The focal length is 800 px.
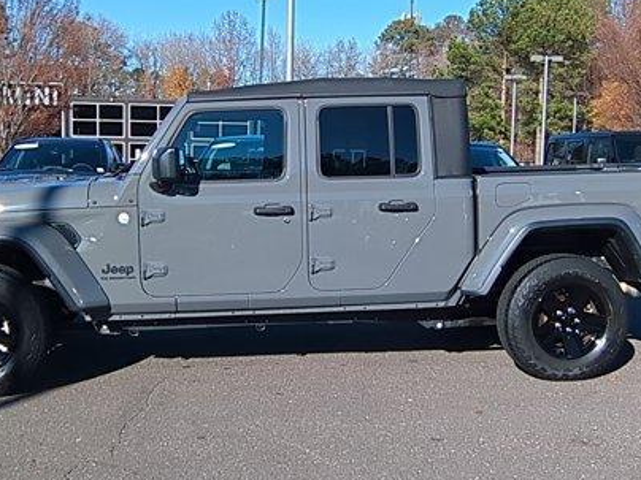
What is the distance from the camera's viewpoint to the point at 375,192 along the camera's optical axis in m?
5.30

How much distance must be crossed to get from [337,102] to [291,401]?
1976mm

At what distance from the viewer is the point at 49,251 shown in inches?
198

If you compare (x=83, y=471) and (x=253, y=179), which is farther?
(x=253, y=179)

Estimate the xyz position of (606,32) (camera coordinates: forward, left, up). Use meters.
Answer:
(33.52, -11.88, 8.64)

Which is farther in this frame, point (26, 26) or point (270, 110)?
point (26, 26)

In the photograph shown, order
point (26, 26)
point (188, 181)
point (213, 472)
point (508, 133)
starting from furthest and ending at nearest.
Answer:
1. point (508, 133)
2. point (26, 26)
3. point (188, 181)
4. point (213, 472)

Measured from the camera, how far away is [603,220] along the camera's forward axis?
541 cm

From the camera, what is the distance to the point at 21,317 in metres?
5.08

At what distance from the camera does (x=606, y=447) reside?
442 cm

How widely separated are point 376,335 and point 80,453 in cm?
311

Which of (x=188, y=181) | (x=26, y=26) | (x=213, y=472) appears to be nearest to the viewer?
(x=213, y=472)

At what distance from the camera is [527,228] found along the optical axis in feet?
17.5

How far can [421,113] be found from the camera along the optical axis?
5.40m

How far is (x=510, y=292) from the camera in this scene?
5.56 m

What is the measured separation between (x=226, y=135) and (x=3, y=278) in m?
1.69

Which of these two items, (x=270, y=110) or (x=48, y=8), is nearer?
(x=270, y=110)

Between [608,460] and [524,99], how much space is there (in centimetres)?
4804

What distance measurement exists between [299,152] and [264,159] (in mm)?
236

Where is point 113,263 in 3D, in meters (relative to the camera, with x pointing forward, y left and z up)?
(5.15, 1.33, -0.15)

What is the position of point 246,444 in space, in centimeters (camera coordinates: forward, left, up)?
(442, 40, -111)

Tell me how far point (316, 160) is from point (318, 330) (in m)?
2.15

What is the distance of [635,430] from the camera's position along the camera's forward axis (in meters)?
4.68
